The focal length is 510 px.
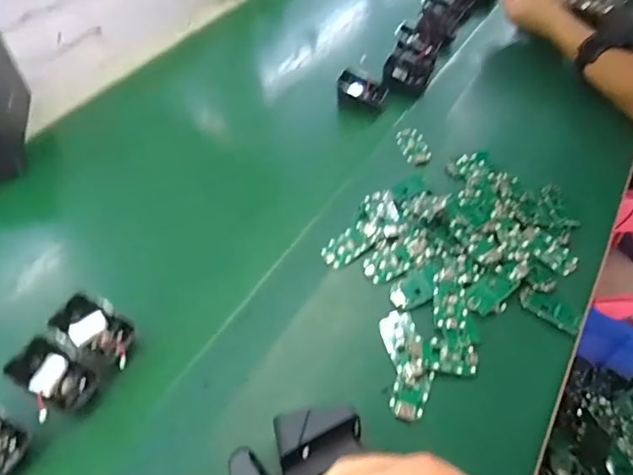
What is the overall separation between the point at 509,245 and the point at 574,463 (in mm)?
401

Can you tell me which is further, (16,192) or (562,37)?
(562,37)

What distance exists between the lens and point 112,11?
3.237 feet

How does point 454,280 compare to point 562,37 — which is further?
point 562,37

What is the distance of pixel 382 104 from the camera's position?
0.731 metres

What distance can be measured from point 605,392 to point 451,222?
0.462 m

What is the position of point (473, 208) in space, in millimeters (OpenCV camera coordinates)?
(175, -32, 557)

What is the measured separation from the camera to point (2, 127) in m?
0.595

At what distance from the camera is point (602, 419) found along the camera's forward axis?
73.7 cm

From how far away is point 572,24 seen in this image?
0.716m

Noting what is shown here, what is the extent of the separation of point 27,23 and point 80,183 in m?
0.470

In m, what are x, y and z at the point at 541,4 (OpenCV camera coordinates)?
(0.339, -0.349, 0.748)

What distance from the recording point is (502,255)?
520 millimetres

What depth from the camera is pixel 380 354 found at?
0.476m

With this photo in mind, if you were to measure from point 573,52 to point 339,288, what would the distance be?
51.8 cm

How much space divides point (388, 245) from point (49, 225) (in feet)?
1.403

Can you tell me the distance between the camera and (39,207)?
653mm

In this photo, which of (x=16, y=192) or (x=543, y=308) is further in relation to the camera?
(x=16, y=192)

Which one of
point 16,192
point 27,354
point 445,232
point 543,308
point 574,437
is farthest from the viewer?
point 574,437

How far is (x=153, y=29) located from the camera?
1012 millimetres

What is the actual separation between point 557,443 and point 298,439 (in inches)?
20.65

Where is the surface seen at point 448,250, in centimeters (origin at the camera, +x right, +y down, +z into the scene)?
(14.3, 1.4, 54.1)

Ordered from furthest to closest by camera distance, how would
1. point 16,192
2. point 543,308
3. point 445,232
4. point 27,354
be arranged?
point 16,192 → point 445,232 → point 543,308 → point 27,354
